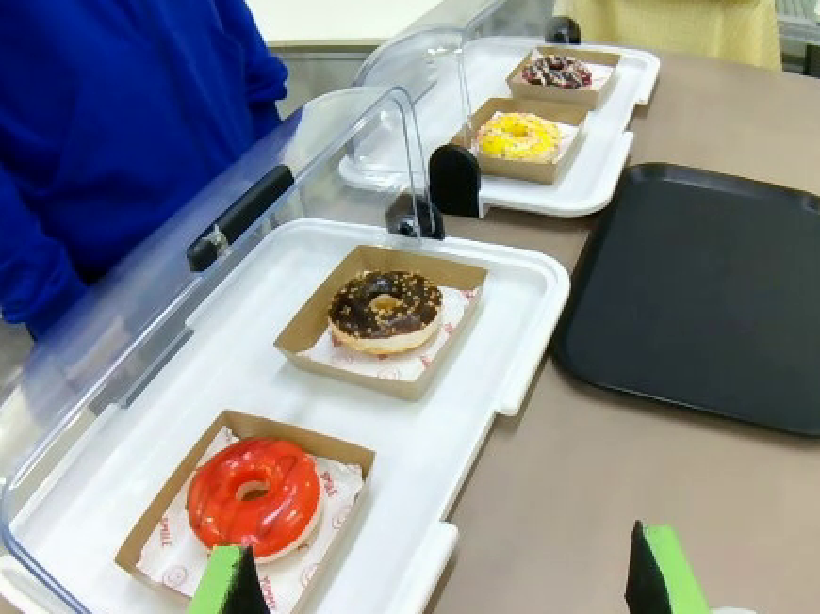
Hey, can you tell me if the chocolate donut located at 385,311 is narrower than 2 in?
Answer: No
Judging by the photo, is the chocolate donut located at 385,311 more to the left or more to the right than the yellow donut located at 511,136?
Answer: Left
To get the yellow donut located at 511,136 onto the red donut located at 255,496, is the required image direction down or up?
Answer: Down
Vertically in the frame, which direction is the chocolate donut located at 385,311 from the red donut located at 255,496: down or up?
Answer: Up
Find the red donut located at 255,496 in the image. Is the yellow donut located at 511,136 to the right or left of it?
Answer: Right
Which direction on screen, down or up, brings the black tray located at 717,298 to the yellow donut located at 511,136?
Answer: Up
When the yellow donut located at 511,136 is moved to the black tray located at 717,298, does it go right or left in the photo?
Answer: Right
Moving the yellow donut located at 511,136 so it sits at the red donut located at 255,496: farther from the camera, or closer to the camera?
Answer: Closer
